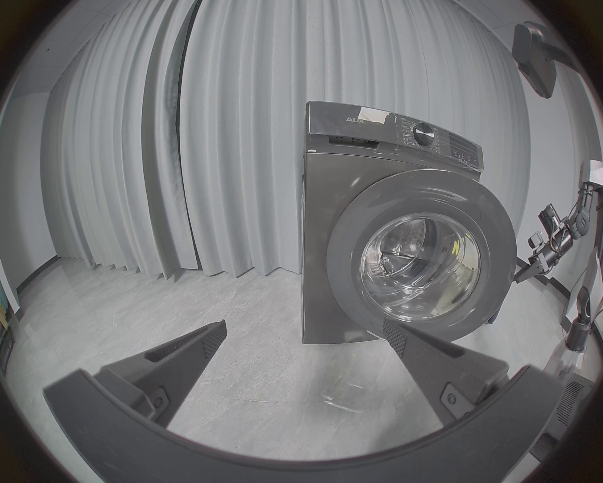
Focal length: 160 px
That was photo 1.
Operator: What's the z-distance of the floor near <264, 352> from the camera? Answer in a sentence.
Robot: From the viewpoint of this photo, the floor near <264, 352> is 0.598m away.
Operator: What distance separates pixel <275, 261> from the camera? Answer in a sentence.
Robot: The camera sees pixel <275, 261> at a depth of 1.110m.
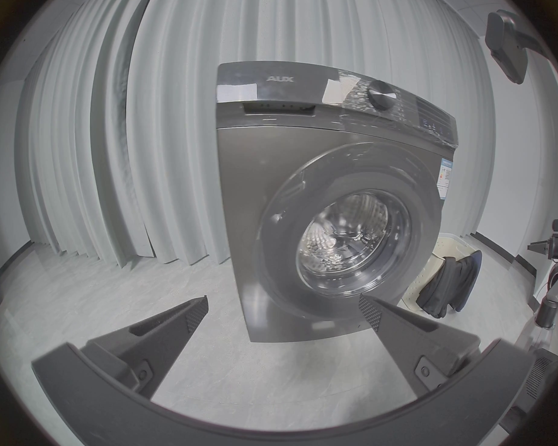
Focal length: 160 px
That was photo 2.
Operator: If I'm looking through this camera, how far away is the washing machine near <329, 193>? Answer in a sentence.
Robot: The depth of the washing machine near <329, 193> is 0.281m.
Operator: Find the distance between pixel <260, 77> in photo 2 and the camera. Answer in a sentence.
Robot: The range from the camera to pixel <260, 77> in photo 2 is 0.197m.
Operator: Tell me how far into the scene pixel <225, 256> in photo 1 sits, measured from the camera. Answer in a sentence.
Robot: In camera coordinates, pixel <225, 256> in photo 1 has a depth of 1.031m.
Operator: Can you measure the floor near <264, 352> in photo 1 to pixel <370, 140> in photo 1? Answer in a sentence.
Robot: The distance from the floor near <264, 352> in photo 1 to pixel <370, 140> in photo 1 is 0.817m.
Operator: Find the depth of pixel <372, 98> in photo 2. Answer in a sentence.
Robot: In camera coordinates, pixel <372, 98> in photo 2 has a depth of 0.204m.
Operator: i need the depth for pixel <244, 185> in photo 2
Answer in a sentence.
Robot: Seen from the camera, pixel <244, 185> in photo 2 lies at a depth of 0.281m.
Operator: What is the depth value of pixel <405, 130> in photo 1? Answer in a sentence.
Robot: The depth of pixel <405, 130> in photo 1 is 0.310m.
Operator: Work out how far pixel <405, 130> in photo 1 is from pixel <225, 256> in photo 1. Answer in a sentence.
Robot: The distance separating pixel <405, 130> in photo 1 and pixel <225, 256> in photo 1 is roughly 1.111m.
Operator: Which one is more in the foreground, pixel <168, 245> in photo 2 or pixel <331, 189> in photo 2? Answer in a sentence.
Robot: Comparing how far pixel <168, 245> in photo 2 and pixel <331, 189> in photo 2 are from the camera, the nearer is pixel <331, 189> in photo 2.
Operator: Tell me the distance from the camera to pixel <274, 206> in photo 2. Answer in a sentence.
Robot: Pixel <274, 206> in photo 2 lies at roughly 0.270m from the camera.
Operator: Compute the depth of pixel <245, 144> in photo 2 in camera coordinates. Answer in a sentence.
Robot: The camera depth at pixel <245, 144> in photo 2 is 0.249m.
